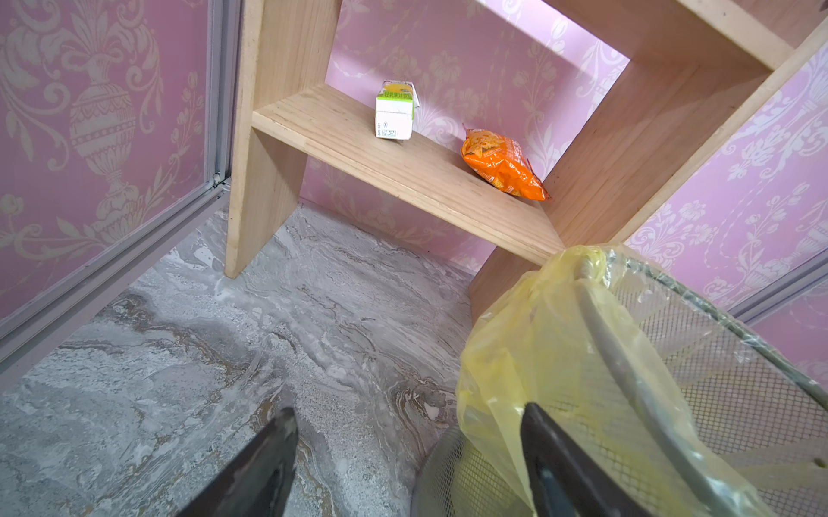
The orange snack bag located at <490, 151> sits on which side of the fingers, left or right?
right
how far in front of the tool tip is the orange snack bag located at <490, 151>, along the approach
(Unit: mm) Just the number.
342
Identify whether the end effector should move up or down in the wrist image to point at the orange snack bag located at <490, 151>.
up
